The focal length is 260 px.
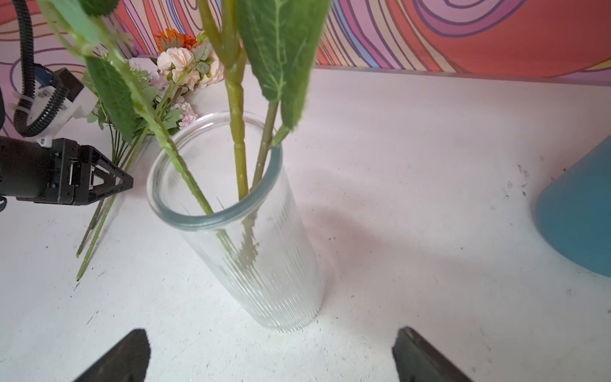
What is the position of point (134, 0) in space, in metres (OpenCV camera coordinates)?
(-0.390, -0.407, 0.541)

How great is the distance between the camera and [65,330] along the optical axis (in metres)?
0.27

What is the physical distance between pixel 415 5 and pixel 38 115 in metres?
0.51

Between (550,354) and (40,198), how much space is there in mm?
500

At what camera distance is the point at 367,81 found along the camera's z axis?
1.475ft

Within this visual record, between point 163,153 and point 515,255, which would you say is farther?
point 515,255

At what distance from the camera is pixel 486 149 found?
0.35m

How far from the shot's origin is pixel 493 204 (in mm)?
310

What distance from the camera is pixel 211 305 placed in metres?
0.27

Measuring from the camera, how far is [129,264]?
30.9 centimetres

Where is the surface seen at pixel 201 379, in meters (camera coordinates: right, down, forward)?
(-0.103, 0.174, 0.237)

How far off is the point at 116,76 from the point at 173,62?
0.43 m

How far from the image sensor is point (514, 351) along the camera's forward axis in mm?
238

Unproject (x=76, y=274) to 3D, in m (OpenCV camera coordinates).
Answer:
(-0.314, 0.107, 0.307)

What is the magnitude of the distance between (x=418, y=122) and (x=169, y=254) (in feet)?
1.25

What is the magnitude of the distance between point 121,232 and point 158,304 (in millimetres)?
130

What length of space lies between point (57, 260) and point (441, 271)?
0.50 metres

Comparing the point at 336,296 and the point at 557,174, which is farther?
the point at 557,174

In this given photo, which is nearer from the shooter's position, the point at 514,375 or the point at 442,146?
the point at 514,375

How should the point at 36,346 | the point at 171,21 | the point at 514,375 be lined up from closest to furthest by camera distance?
1. the point at 514,375
2. the point at 36,346
3. the point at 171,21

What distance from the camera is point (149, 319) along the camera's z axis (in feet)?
0.89

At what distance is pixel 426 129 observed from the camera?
0.38 meters

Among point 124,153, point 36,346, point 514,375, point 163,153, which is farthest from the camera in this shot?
point 124,153
